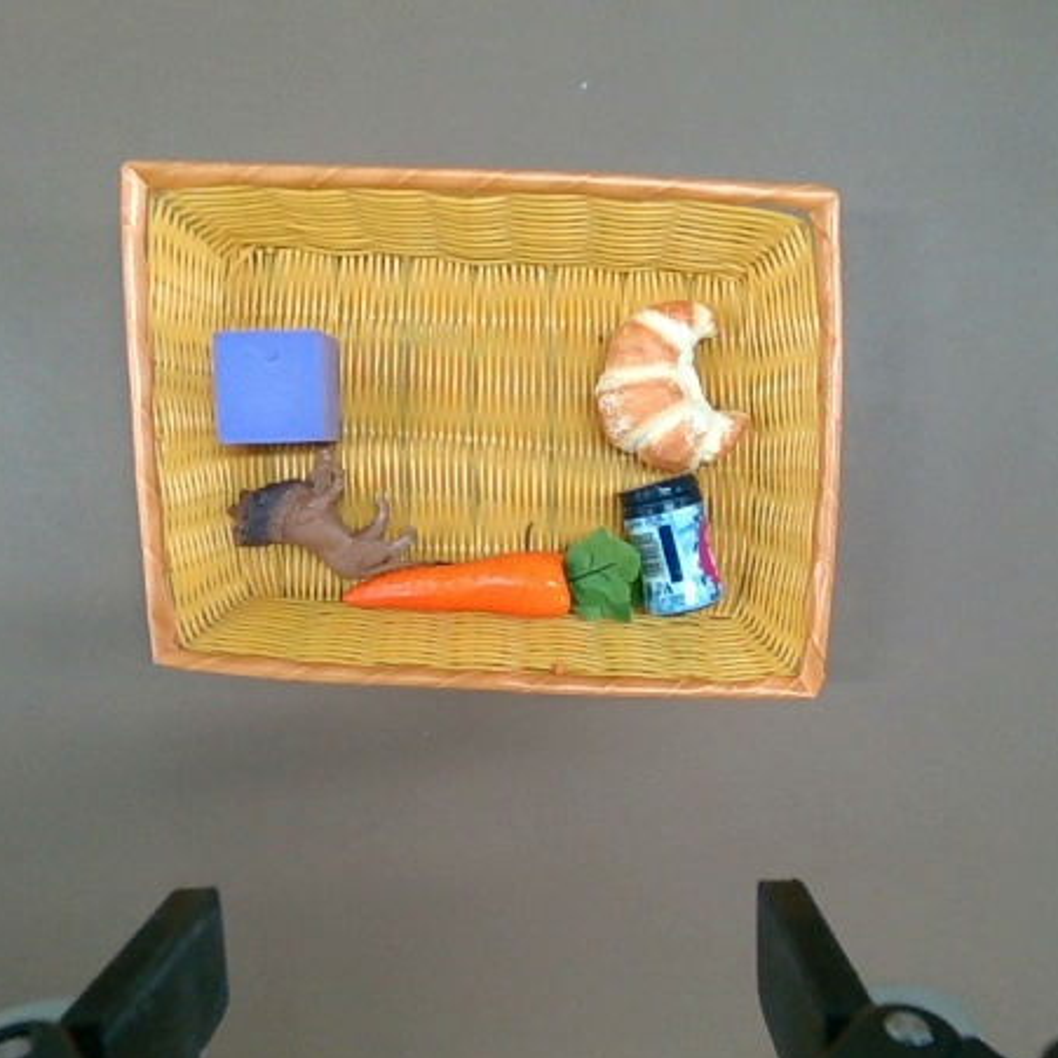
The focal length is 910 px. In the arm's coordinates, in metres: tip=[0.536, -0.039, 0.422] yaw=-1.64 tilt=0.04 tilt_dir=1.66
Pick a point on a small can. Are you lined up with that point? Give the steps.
Small can: at (667, 526)
Spot straight below the gripper: (556, 588)
Error right in the picture: about 0.066 m
Error up in the picture: about 0.038 m
Picture right, in the arm's axes = (cos(yaw), sin(yaw)) = (cos(-1.64), sin(-1.64)) = (-0.069, -0.998)
Picture up, in the arm's axes = (-sin(yaw), cos(yaw)) = (0.998, -0.069)
Move = error right * picture right + error up * picture up = 0.066 * (-0.069, -0.998) + 0.038 * (0.998, -0.069) = (0.033, -0.068) m
Goal = tip + move = (0.536, -0.039) + (0.033, -0.068) = (0.569, -0.107) m
Length of the move = sqrt(0.033^2 + (-0.068)^2) = 0.076 m
Lined up (within 0.02 m)? 0.076 >= 0.02, so no
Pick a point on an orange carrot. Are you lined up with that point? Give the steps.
Orange carrot: at (519, 585)
Spot straight below the gripper: (556, 588)
Error right in the picture: about -0.022 m
Error up in the picture: about 0.001 m
Picture right, in the arm's axes = (cos(yaw), sin(yaw)) = (cos(-1.64), sin(-1.64)) = (-0.069, -0.998)
Picture up, in the arm's axes = (-sin(yaw), cos(yaw)) = (0.998, -0.069)
Move = error right * picture right + error up * picture up = -0.022 * (-0.069, -0.998) + 0.001 * (0.998, -0.069) = (0.003, 0.022) m
Goal = tip + move = (0.536, -0.039) + (0.003, 0.022) = (0.539, -0.017) m
Length of the move = sqrt(0.003^2 + 0.022^2) = 0.022 m
Lined up (within 0.02 m)? 0.022 >= 0.02, so no
